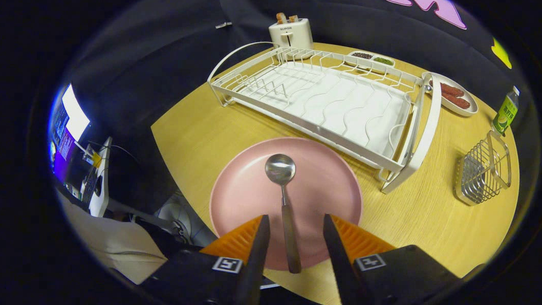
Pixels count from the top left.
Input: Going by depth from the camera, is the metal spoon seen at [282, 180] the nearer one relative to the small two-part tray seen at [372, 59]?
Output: Yes.
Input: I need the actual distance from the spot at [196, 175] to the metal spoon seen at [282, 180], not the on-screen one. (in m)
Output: 0.174 m.
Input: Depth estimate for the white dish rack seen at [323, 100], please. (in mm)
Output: 311 mm.
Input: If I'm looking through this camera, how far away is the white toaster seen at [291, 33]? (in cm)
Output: 36.6 cm.
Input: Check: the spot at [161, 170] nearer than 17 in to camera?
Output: No.
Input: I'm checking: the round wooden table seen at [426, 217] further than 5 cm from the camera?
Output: Yes.
